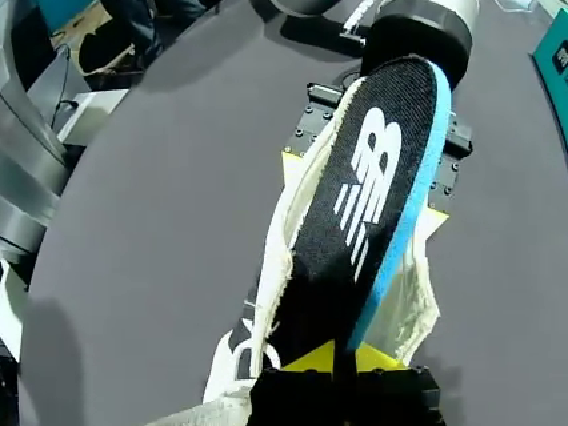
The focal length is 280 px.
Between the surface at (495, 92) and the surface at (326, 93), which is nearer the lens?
The surface at (326, 93)

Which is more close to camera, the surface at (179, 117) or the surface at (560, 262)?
The surface at (560, 262)

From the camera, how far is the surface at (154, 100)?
32.1 centimeters

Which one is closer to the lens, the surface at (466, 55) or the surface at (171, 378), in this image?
The surface at (466, 55)

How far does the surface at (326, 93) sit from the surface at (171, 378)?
25.0 centimeters

